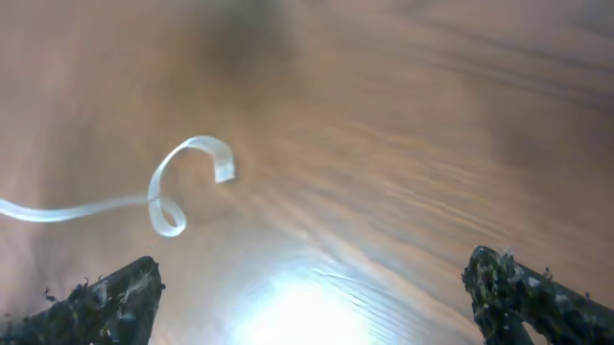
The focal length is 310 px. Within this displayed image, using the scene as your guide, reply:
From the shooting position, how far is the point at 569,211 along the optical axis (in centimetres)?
21.8

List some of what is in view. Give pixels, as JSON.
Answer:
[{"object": "white cable", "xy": [223, 159]}]

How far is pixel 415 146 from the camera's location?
269 mm

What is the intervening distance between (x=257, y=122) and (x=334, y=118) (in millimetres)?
89

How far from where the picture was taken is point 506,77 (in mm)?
249

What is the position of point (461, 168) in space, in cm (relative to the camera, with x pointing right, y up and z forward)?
(12.8, 0.2, 25.1)

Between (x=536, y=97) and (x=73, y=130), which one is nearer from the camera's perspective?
(x=536, y=97)

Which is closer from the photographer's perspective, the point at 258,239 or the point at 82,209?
the point at 258,239

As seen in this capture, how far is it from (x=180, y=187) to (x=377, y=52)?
10.53 inches

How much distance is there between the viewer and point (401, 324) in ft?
0.821

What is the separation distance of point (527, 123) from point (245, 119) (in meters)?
0.264

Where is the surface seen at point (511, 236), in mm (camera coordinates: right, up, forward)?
(154, -49, 229)

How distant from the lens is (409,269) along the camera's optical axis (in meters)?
0.255

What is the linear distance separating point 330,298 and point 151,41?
1.384ft

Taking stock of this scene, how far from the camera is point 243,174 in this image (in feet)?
1.113

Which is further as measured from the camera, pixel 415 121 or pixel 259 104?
pixel 259 104

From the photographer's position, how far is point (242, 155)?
0.344 m

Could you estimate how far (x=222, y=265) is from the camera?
331 millimetres
